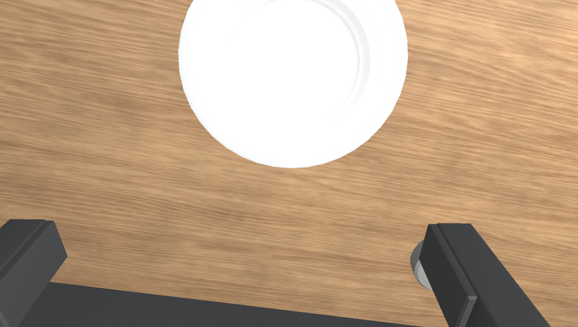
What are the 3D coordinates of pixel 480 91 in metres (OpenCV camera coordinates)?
(0.171, -0.064, 0.321)

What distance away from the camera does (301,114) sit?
1.072 ft

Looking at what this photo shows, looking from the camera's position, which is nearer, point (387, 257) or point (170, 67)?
point (170, 67)

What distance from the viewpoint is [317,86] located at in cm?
31.2

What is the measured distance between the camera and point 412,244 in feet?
1.394

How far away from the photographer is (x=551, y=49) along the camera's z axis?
0.302m

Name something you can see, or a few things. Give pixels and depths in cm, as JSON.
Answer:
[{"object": "plate", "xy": [292, 75], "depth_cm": 30.7}]

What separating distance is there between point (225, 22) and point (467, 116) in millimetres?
232

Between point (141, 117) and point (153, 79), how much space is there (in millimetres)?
41

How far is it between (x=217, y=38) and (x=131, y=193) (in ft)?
0.638

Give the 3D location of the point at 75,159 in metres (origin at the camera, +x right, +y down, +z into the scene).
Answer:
(-0.210, -0.004, 0.354)

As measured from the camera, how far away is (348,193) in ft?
1.253

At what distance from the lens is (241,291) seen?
18.36 inches

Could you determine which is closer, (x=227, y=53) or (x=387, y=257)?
(x=227, y=53)

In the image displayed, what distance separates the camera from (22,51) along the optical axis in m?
0.296

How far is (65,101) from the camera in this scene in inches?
12.62

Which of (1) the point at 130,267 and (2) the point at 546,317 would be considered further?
(2) the point at 546,317

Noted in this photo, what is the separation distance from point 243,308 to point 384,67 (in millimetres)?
548
